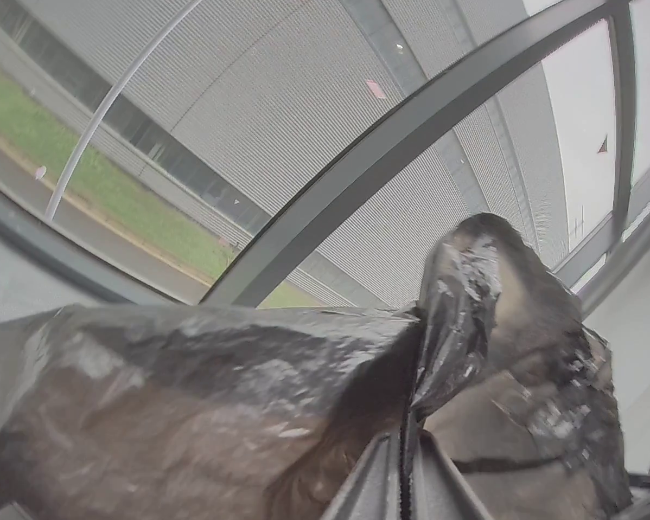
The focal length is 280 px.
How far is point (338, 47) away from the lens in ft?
1.798

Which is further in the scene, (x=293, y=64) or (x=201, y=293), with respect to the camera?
(x=201, y=293)

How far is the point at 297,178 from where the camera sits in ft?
2.296

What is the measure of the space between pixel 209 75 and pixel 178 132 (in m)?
0.132

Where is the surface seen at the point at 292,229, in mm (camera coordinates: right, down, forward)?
(-75, -70, 665)

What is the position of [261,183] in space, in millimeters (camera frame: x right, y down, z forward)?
(-158, -184, 688)

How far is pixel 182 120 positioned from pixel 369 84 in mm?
424

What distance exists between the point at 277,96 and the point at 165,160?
280 mm

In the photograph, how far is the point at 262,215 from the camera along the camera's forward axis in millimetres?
730

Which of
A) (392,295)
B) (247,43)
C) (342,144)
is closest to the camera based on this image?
(247,43)

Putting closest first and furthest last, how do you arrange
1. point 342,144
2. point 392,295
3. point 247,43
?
point 247,43
point 342,144
point 392,295

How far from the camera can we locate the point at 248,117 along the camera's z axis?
59.4 centimetres

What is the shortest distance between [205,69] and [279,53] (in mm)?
154

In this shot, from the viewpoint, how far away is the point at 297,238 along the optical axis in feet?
2.197

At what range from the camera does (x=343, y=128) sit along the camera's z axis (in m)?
0.657

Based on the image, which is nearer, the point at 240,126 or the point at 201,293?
the point at 240,126

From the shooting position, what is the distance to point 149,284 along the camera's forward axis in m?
0.744

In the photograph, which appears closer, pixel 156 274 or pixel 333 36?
pixel 333 36

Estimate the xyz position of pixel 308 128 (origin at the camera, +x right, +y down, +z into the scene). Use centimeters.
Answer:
(-4.8, -30.6, 63.9)

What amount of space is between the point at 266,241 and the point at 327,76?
0.403 m

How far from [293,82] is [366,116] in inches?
7.57

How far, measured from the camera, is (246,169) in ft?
2.162

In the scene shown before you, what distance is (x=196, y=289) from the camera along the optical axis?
795 mm
